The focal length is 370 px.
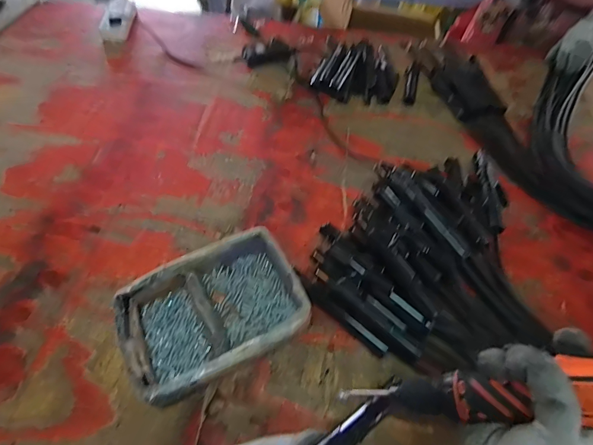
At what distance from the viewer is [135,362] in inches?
19.99

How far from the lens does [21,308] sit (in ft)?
1.959

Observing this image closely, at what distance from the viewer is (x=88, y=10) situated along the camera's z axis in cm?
116.1

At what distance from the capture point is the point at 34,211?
27.99 inches

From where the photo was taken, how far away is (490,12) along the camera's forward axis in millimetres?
1129

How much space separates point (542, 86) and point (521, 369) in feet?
3.133

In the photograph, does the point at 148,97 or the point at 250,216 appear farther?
the point at 148,97

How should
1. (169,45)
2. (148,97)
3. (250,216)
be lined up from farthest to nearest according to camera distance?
(169,45) → (148,97) → (250,216)

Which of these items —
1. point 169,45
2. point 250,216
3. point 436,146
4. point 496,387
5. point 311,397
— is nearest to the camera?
point 496,387

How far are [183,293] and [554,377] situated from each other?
0.493m

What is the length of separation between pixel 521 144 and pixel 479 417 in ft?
2.408

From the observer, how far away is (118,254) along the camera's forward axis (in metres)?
0.655

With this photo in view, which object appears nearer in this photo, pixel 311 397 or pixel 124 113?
pixel 311 397

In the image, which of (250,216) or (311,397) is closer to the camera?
(311,397)

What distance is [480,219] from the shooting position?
684mm

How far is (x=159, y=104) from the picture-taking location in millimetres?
886

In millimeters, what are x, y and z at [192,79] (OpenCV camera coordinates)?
(-274, -378, 955)

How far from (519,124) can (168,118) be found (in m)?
0.854

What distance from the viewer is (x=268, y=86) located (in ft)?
3.151

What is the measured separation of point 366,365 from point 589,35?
42.19 inches

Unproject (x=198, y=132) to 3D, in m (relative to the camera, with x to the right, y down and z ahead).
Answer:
(-0.225, -0.211, 0.845)

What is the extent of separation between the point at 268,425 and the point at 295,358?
0.093 meters

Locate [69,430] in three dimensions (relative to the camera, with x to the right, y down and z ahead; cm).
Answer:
(-29.7, 26.9, 51.1)
